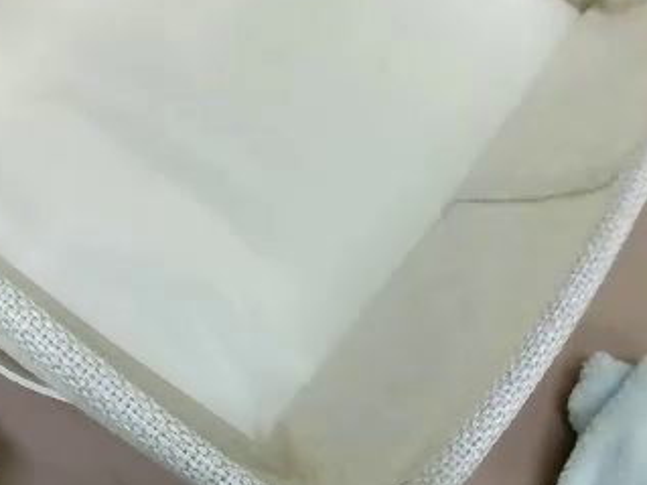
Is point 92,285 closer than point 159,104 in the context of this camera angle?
Yes

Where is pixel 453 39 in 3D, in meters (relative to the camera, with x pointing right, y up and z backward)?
(0.056, 0.087, -0.305)

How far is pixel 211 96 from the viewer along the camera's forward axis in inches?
10.78

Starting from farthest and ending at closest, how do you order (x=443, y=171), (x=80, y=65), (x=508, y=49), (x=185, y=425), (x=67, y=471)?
(x=508, y=49) → (x=443, y=171) → (x=80, y=65) → (x=67, y=471) → (x=185, y=425)

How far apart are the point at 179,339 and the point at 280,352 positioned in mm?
36

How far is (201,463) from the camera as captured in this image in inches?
4.43

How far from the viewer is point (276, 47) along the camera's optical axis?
0.286 meters

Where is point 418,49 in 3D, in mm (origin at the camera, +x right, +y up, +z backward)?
(40, 81, -300)

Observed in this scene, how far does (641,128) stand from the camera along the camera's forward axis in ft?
0.511

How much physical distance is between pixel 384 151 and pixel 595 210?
0.139m

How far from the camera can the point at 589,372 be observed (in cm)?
26.6

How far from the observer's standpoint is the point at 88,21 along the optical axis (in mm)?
272

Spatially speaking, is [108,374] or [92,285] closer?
[108,374]

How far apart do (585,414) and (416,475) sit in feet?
0.537

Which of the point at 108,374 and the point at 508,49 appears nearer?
the point at 108,374

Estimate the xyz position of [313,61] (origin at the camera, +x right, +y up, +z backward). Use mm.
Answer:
(-3, 72, -287)

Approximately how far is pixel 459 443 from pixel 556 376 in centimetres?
17.3

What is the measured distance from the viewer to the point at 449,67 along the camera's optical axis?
0.301 m

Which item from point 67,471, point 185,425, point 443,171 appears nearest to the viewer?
point 185,425

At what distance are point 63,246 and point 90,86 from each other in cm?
6.3

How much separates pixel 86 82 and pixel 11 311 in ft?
0.559

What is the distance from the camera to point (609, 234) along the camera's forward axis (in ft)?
0.458

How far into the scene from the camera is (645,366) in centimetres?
26.4
